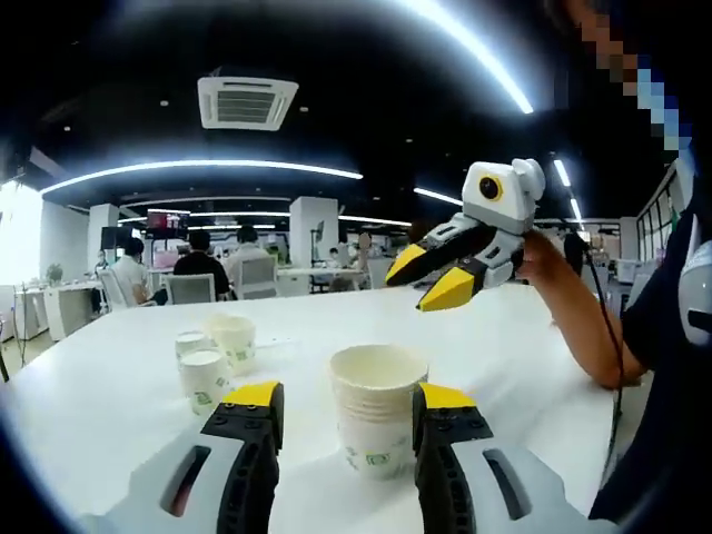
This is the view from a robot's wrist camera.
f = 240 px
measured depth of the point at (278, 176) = 430.1 centimetres
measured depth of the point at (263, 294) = 239.5 centimetres
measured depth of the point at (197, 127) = 202.7 centimetres
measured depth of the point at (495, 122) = 204.0 centimetres
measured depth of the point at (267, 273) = 239.5 centimetres
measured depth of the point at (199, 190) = 441.4 centimetres
